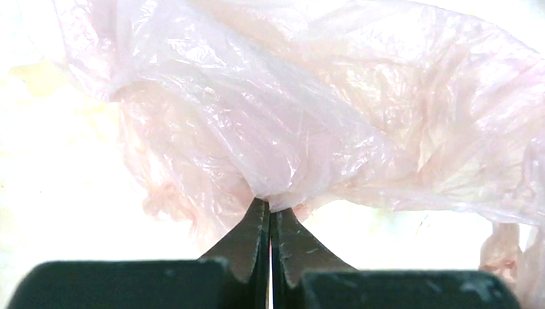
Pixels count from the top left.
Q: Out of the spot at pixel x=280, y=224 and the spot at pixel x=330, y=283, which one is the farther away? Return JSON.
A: {"result": "spot at pixel x=280, y=224"}
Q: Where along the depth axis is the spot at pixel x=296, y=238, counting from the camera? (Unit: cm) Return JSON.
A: {"result_cm": 9.6}
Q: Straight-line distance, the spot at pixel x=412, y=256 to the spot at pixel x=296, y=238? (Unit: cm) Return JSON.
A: {"result_cm": 26.3}
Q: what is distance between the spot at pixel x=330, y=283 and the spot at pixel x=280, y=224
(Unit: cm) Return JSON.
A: {"result_cm": 7.5}
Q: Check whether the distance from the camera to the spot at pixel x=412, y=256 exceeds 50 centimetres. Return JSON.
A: {"result": false}
